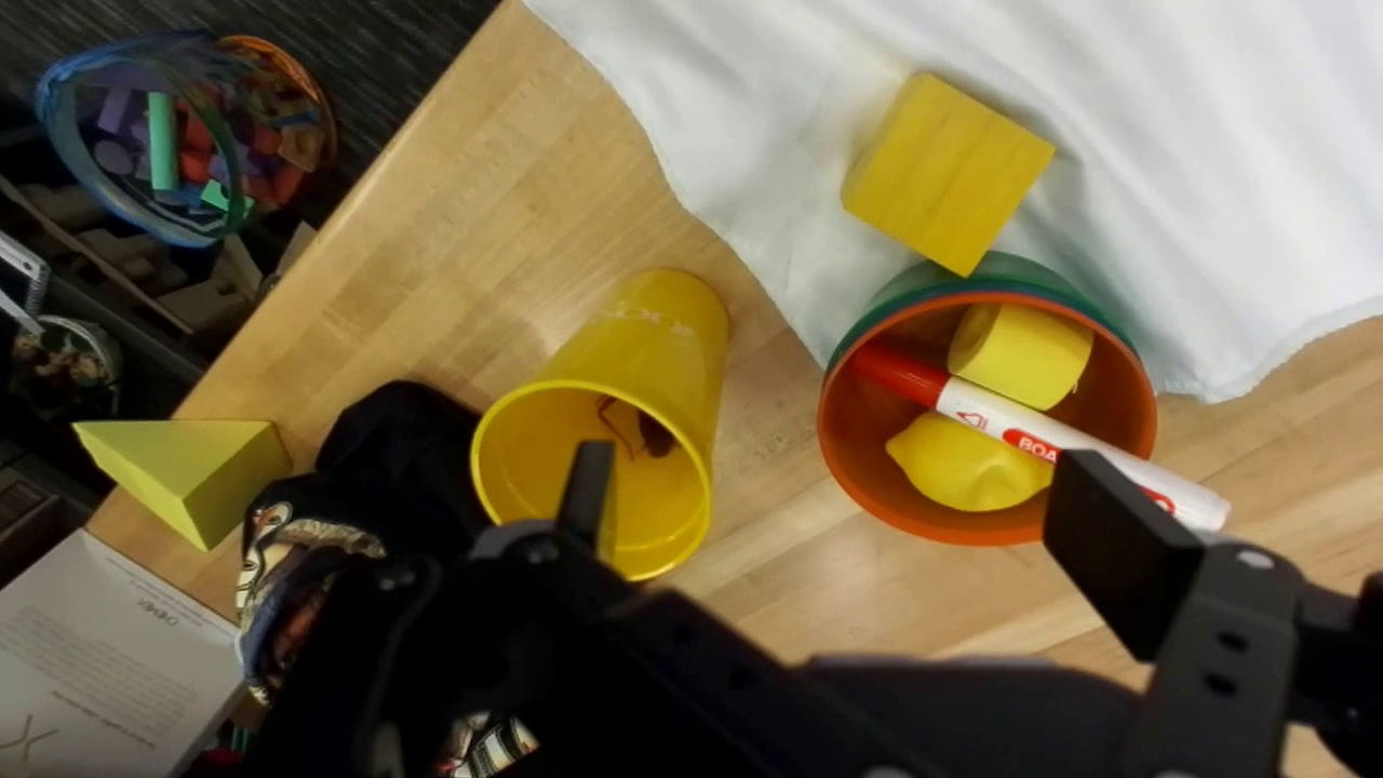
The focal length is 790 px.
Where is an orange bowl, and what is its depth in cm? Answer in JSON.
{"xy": [864, 474], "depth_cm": 33.4}
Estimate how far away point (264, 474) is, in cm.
45.6
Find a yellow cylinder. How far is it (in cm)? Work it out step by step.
Pixel: (1020, 351)
Edges: (959, 325), (1079, 376)
Apparent span = √((1079 − 959)² + (376 − 325)²) = 130 px
Real span ≈ 4.6 cm
Distance from the camera = focal length × real span / apparent span = 790 × 4.6 / 130 = 28.0 cm
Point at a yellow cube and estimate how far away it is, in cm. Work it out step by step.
Pixel: (951, 172)
Edges: (876, 131), (1010, 217)
Apparent span = √((1010 − 876)² + (217 − 131)²) = 159 px
Real span ≈ 5.3 cm
Distance from the camera = focal length × real span / apparent span = 790 × 5.3 / 159 = 26.3 cm
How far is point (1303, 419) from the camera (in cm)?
34.0
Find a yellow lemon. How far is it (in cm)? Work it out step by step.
Pixel: (966, 464)
Edges: (891, 439), (1031, 497)
Apparent span = √((1031 − 891)² + (497 − 439)²) = 152 px
Real span ≈ 5.9 cm
Distance from the camera = focal length × real span / apparent span = 790 × 5.9 / 152 = 30.7 cm
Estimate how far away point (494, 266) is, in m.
0.381
